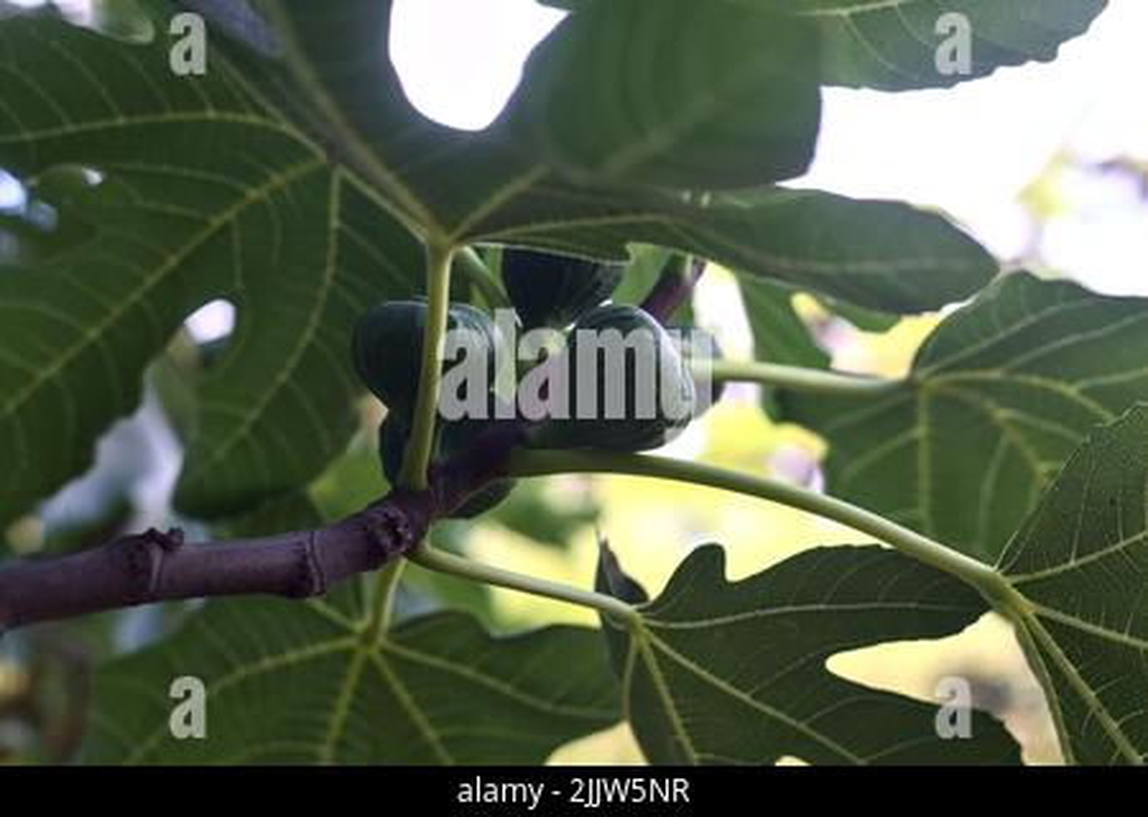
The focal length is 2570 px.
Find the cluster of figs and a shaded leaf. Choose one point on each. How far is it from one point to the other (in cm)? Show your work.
Cluster of figs: pixel (534, 310), depth ≈ 63.0 cm
Shaded leaf: pixel (771, 241), depth ≈ 53.8 cm
Difference across the image ≈ 5.2 cm
Depth difference = 63.0 - 53.8 = 9.2 cm
Distance = sqrt(difference across the image^2 + depth difference^2) = sqrt(5.2^2 + 9.2^2) = 10.6 cm
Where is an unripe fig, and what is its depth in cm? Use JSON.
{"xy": [618, 386], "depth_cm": 59.9}
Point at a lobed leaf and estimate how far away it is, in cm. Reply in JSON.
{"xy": [779, 665], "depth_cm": 67.9}
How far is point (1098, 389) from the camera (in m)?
0.75
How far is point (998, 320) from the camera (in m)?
0.73
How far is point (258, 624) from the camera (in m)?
0.77
